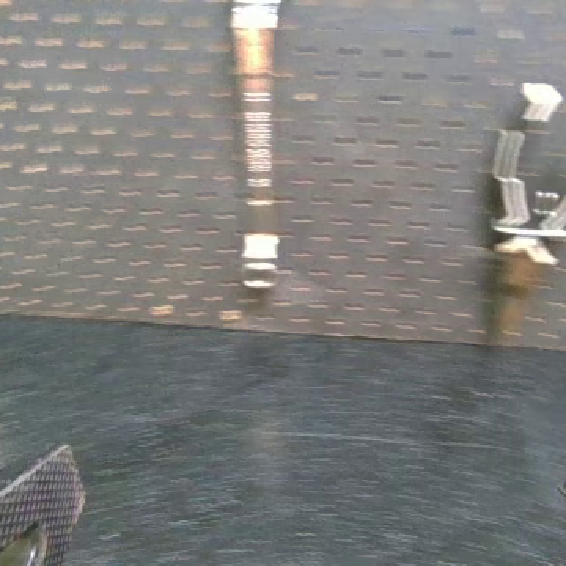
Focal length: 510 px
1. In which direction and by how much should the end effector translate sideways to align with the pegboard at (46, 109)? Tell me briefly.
18.7 cm left to line up with the pegboard.
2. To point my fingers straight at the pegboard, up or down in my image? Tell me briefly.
Up, toward the pegboard.
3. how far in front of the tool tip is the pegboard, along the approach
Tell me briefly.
25.6 cm forward.
